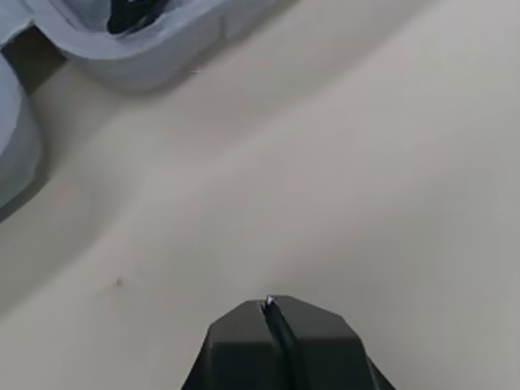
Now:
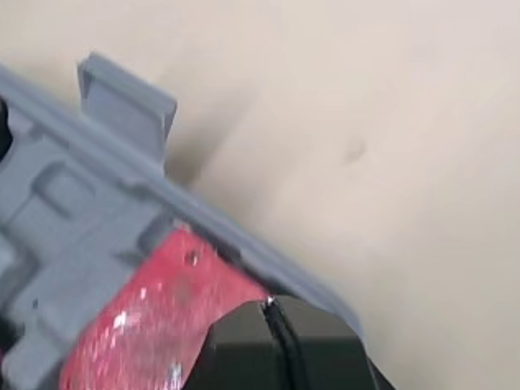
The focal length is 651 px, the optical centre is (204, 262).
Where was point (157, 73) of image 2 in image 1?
out of view
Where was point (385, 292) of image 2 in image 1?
out of view
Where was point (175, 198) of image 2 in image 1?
out of view
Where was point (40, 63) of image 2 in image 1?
out of view
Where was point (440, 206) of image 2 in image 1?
out of view
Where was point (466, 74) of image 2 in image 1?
out of view
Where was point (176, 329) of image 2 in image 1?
out of view
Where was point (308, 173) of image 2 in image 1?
out of view
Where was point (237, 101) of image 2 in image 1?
out of view
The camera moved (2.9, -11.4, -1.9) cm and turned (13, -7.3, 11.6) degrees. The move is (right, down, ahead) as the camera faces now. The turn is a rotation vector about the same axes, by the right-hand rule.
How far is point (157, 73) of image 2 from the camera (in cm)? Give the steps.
In image 1: out of view, so can't triangulate
Depth by eye ≈ 23.3 cm
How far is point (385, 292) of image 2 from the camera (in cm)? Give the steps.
In image 1: out of view, so can't triangulate
Depth by eye ≈ 17.4 cm
